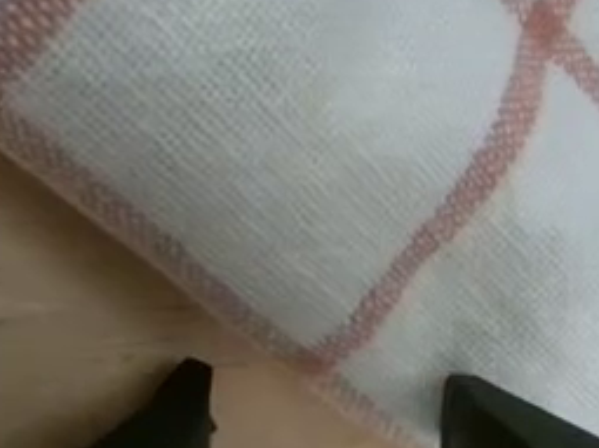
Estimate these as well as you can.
true distance the spot at pixel (64, 425) to the hem at (381, 399) (cm) = 4.3
Euclidean the spot at pixel (120, 235)–the spot at pixel (78, 409) (cm) = 2.7
true distance the spot at pixel (332, 139) to the spot at pixel (360, 52) (cm) = 1.1
